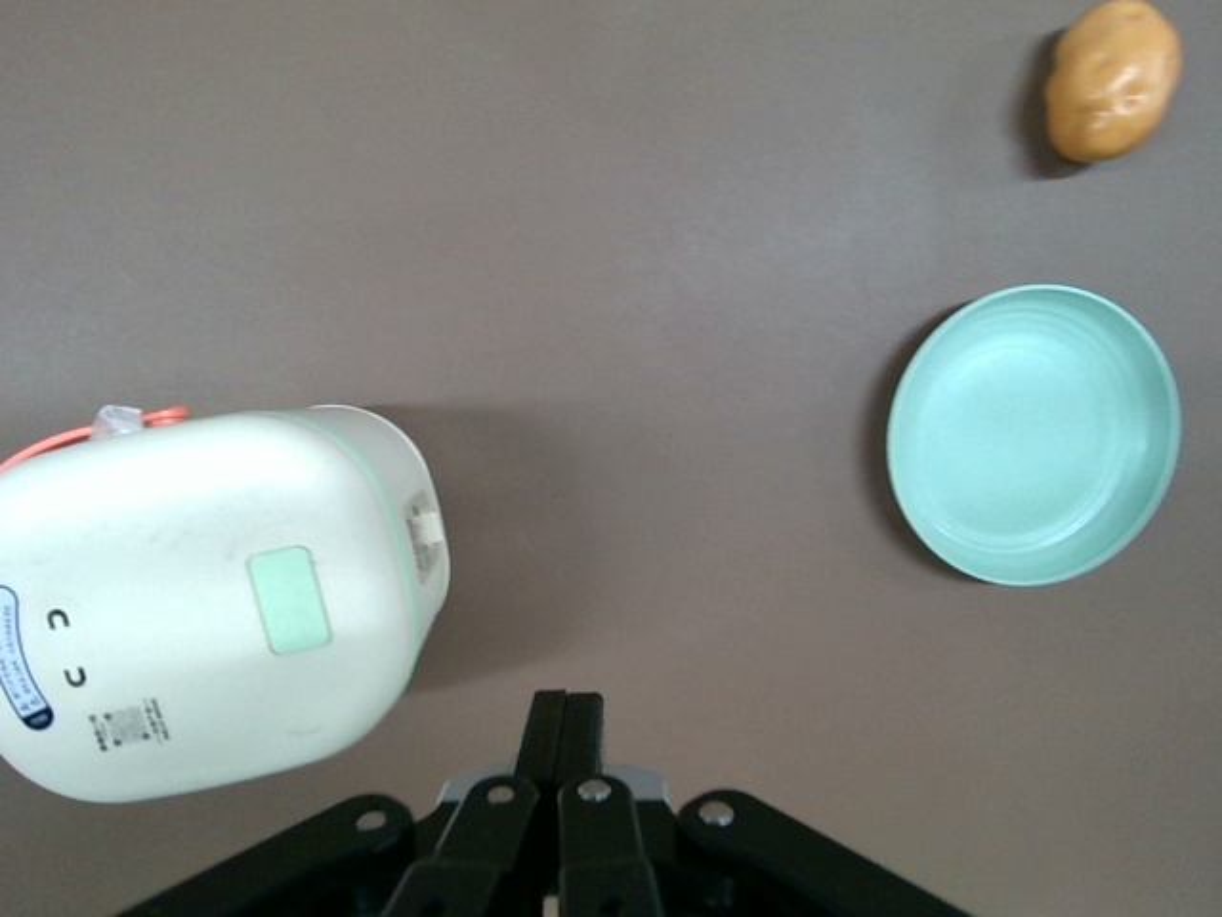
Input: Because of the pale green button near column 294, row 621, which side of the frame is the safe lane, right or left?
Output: right
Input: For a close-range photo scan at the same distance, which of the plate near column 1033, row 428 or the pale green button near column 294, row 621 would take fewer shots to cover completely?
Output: the pale green button
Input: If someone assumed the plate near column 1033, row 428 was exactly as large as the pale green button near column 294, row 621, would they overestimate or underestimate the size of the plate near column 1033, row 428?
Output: underestimate
